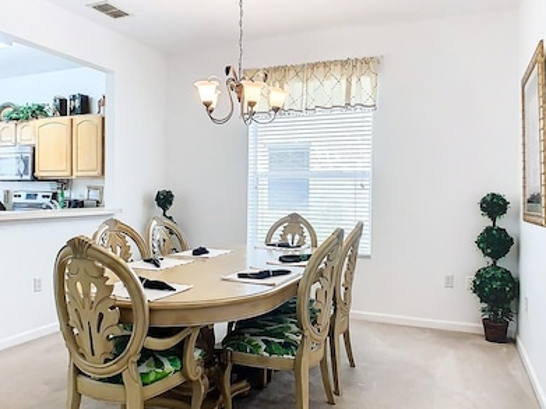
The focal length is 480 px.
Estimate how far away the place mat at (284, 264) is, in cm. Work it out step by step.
Edges: (266, 263), (306, 264)
Real size ≈ 24.8 cm
Size in the image = sqrt((306 - 266)^2 + (264 - 263)^2) = 40 px
Depth = focal length * real size / size in the image = 480 * 24.8 / 40 = 297.6 cm
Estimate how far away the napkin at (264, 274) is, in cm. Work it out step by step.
Edges: (238, 277), (291, 271)
Real size ≈ 27.7 cm
Size in the image = sqrt((291 - 238)^2 + (277 - 271)^2) = 53 px
Depth = focal length * real size / size in the image = 480 * 27.7 / 53 = 250.9 cm
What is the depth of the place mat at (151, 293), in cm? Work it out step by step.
Edges: (113, 287), (189, 289)
Real size ≈ 33.0 cm
Size in the image = sqrt((189 - 113)^2 + (289 - 287)^2) = 76 px
Depth = focal length * real size / size in the image = 480 * 33.0 / 76 = 208.4 cm
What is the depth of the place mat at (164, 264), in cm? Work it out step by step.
Edges: (130, 266), (193, 260)
Real size ≈ 37.6 cm
Size in the image = sqrt((193 - 130)^2 + (266 - 260)^2) = 63 px
Depth = focal length * real size / size in the image = 480 * 37.6 / 63 = 286.5 cm
